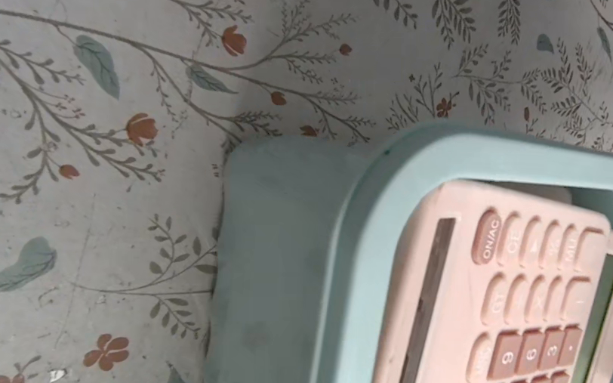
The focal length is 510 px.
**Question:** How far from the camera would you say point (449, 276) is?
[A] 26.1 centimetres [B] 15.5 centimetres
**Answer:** [B] 15.5 centimetres

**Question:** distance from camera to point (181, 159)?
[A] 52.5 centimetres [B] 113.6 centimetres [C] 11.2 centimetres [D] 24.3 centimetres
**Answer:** [D] 24.3 centimetres

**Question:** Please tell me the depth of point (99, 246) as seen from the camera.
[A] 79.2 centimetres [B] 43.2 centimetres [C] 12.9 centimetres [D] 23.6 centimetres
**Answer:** [D] 23.6 centimetres

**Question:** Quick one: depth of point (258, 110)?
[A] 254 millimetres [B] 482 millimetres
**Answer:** [A] 254 millimetres

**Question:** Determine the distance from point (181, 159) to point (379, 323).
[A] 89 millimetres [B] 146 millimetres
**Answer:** [B] 146 millimetres

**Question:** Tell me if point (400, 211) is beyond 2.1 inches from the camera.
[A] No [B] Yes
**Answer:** [B] Yes

